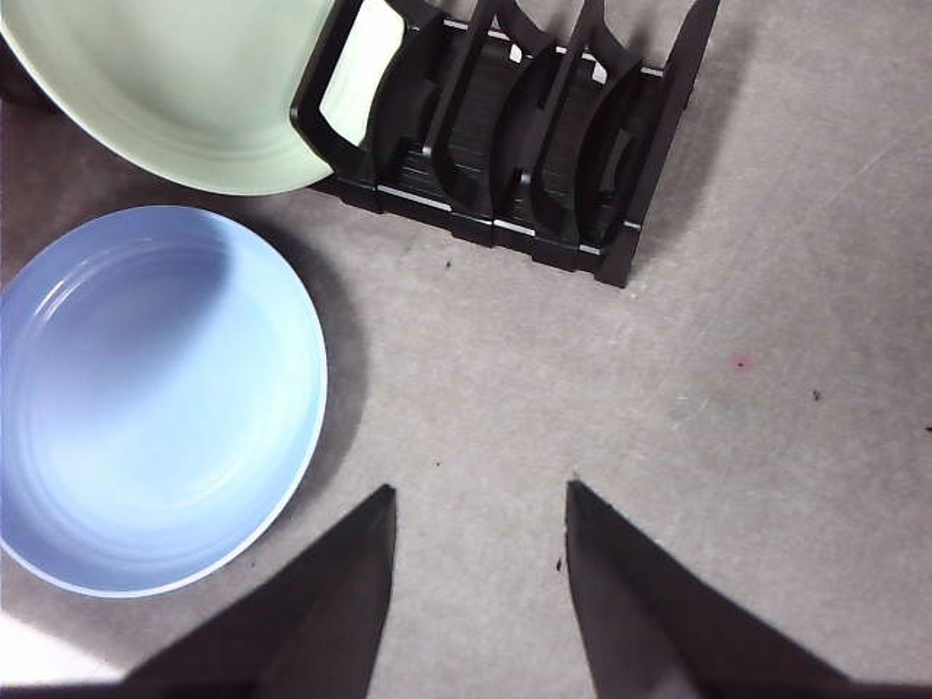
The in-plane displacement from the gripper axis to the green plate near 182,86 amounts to 14.5cm to the left and 7.4cm up.
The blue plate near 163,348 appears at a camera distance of 36.2cm.
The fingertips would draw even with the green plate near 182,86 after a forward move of 24.4cm.
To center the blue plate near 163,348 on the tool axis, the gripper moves 17.3cm to the left and 6.0cm down.
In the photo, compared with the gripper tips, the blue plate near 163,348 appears higher.
